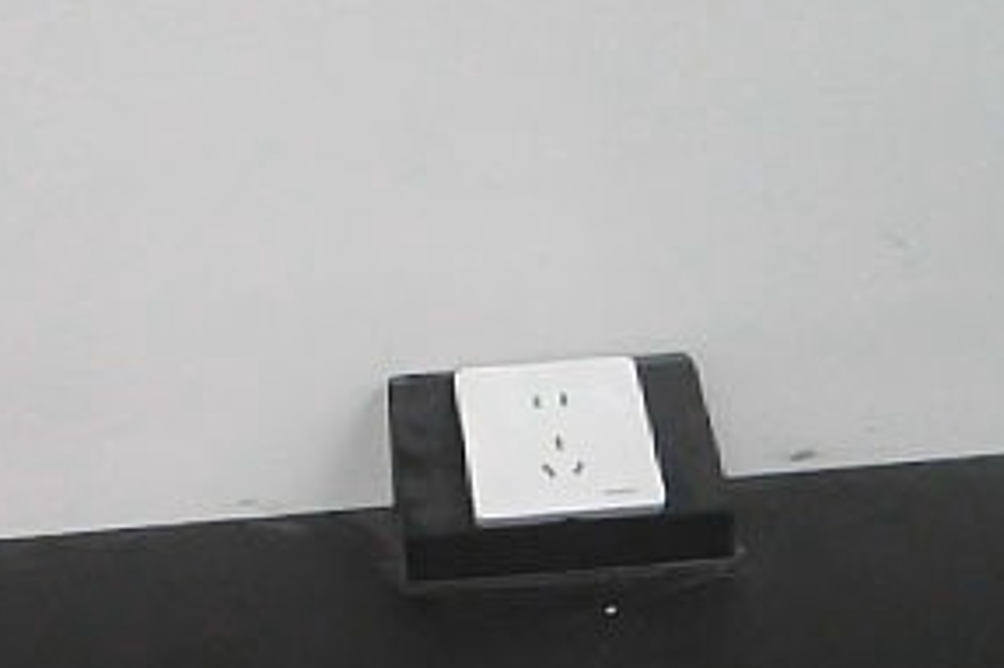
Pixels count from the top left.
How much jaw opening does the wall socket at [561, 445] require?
0.085 m

